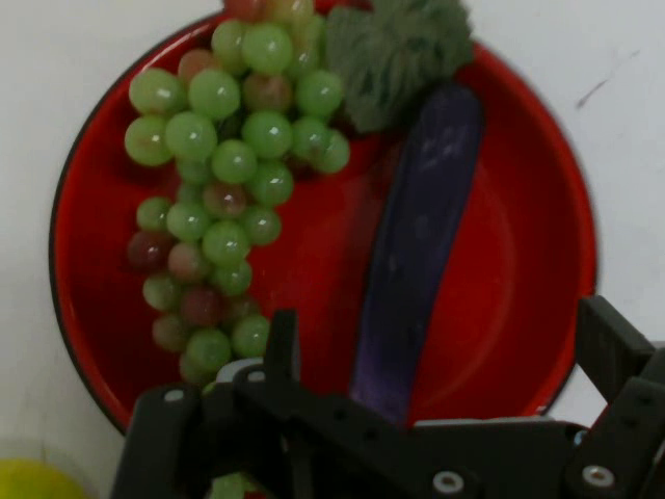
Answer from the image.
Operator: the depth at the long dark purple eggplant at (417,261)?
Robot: Looks like 11 in.
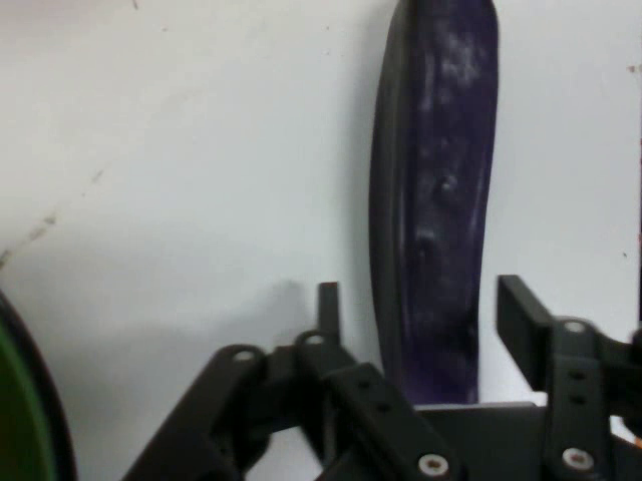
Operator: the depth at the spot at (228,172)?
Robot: Looks like 9 in.
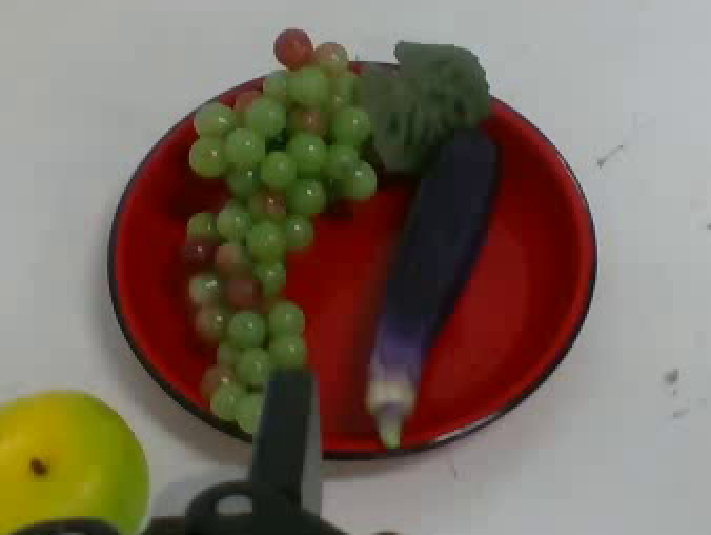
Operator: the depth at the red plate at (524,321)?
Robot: Looks like 25 in.
